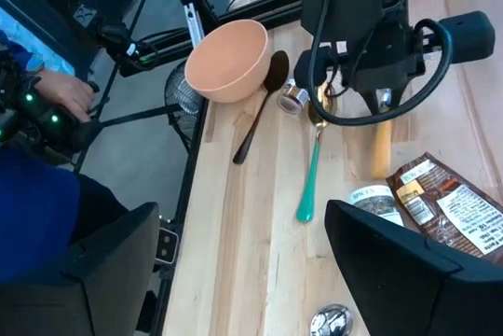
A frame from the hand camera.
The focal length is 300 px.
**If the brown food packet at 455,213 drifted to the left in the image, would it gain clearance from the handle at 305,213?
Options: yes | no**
no

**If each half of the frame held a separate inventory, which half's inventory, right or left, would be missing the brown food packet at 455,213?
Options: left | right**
left

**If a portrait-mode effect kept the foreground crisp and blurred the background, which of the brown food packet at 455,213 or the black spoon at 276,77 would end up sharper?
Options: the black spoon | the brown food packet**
the brown food packet

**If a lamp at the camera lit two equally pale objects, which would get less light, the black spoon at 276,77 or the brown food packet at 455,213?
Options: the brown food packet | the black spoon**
the black spoon

